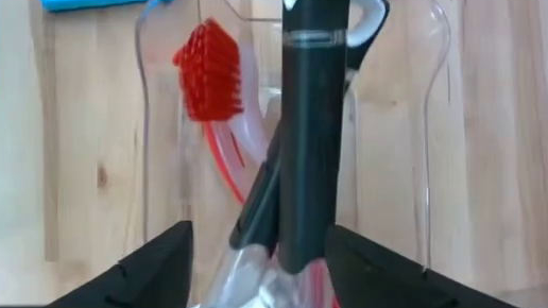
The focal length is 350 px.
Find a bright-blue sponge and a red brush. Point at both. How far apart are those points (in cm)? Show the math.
Bright-blue sponge: pixel (58, 0), depth ~ 28.7 cm
Red brush: pixel (207, 57), depth ~ 22.3 cm
Difference across the image ~ 14.8 cm
Depth difference = 28.7 - 22.3 = 6.4 cm
Straight-line distance = sqrt(difference across the image**2 + depth difference**2) = sqrt(14.8**2 + 6.4**2) = 16.1 cm
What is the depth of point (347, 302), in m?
0.091
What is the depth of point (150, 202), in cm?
29.9
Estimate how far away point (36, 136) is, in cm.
29.7
